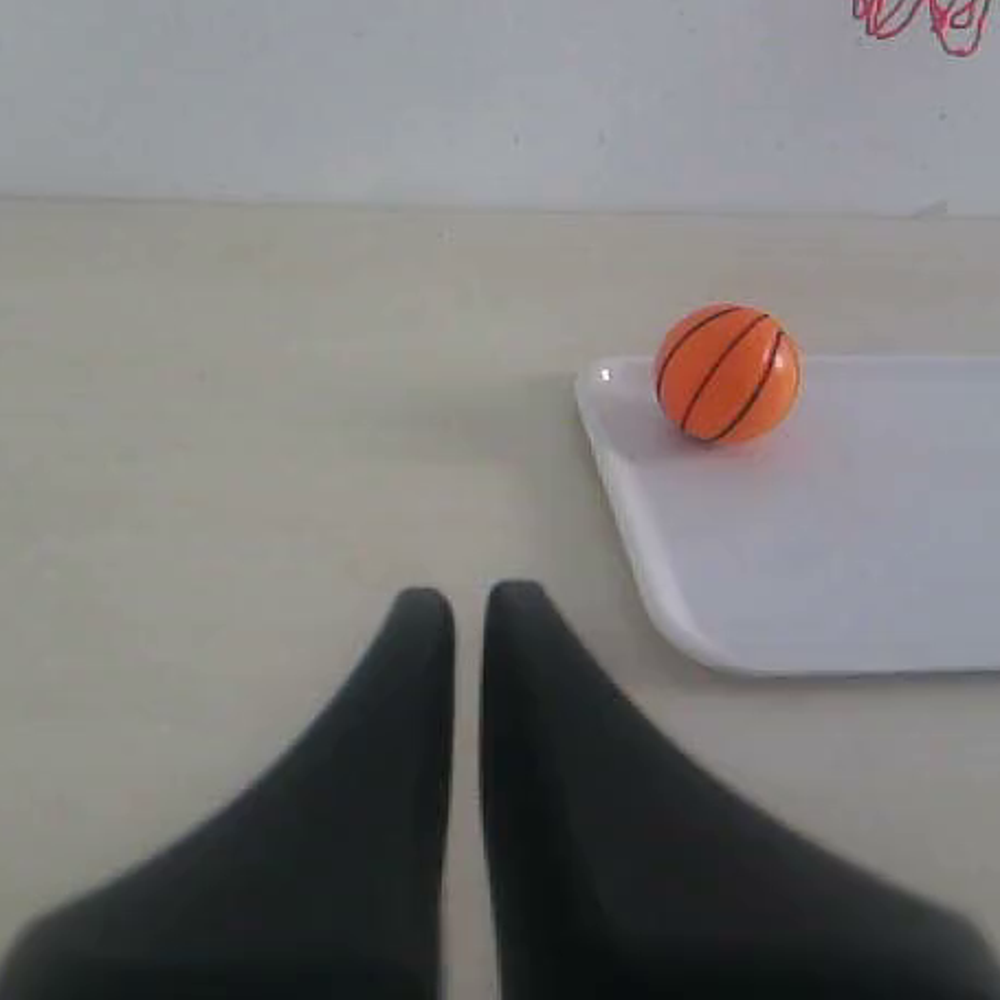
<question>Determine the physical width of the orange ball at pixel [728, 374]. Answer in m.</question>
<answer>about 0.057 meters</answer>
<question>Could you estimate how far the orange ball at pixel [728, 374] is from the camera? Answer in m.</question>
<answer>about 0.433 meters</answer>
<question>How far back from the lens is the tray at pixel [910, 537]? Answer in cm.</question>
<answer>about 42.2 centimeters</answer>
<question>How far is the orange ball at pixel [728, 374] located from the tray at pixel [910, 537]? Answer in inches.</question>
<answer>about 3.7 inches</answer>
